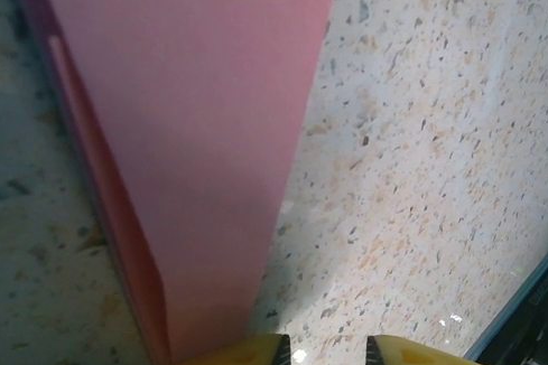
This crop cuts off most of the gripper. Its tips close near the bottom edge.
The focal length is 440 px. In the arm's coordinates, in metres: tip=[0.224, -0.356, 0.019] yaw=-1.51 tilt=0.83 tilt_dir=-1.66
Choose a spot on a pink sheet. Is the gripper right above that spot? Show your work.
Pink sheet: pixel (182, 34)
Going straight down, the gripper lands at: (292, 328)
Error right in the picture ≈ -0.015 m
Error up in the picture ≈ 0.067 m
Picture right, in the arm's axes = (cos(yaw), sin(yaw)) = (cos(-1.51), sin(-1.51)) = (0.061, -0.998)
Picture up, in the arm's axes = (-sin(yaw), cos(yaw)) = (0.998, 0.061)
Move = error right × picture right + error up × picture up = -0.015 × (0.061, -0.998) + 0.067 × (0.998, 0.061) = (0.066, 0.019) m
Goal = tip + move = (0.224, -0.356) + (0.066, 0.019) = (0.290, -0.337) m
Distance to move = √(0.066² + 0.019²) = 0.069 m
Lined up (within 0.02 m)? 0.069 ≥ 0.02, so no
